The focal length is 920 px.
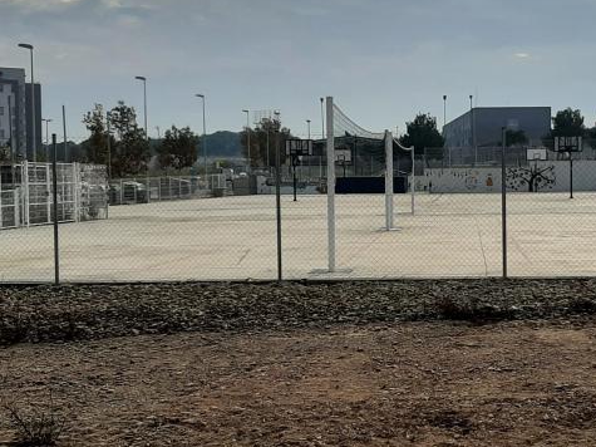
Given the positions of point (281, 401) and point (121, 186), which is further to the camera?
point (121, 186)

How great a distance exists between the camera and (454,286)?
1262 centimetres

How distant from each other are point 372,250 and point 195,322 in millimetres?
9321

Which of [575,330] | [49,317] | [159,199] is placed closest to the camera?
[575,330]

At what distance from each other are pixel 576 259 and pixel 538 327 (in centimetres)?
750

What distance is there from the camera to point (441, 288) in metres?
12.5

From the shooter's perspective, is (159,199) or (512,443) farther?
(159,199)

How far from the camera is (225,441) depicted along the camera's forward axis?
19.5 feet

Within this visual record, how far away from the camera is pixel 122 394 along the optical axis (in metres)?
7.32

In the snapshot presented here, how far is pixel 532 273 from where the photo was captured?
14.4m

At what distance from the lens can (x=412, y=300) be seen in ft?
37.6

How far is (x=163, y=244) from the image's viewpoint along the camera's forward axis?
22786 mm

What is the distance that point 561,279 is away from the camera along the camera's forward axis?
13.1 m

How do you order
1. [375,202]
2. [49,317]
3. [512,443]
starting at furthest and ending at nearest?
1. [375,202]
2. [49,317]
3. [512,443]

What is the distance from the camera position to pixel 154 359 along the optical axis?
866cm

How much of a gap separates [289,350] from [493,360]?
1992mm

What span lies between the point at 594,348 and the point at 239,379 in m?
3.27

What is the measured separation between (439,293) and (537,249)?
307 inches

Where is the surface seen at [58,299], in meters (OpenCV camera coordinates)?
(-3.13, 0.99, 12.71)

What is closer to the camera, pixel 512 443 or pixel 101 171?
pixel 512 443

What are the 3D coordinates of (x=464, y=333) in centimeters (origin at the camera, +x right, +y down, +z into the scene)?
(172, 113, 944)

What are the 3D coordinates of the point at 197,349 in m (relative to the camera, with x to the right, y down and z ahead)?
(-0.95, 1.21, 9.09)

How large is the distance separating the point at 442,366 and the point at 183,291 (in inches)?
227
